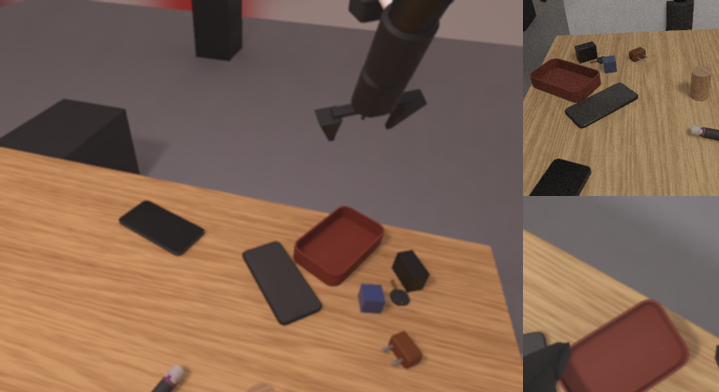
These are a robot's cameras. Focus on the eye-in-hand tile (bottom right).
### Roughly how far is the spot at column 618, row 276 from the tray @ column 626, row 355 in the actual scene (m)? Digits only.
0.85

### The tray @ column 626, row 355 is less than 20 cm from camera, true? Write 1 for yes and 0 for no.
0

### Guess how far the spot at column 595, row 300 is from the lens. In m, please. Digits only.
0.36

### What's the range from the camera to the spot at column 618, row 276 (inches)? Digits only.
47

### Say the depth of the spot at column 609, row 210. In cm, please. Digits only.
124

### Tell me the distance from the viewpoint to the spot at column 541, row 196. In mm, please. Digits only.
1234

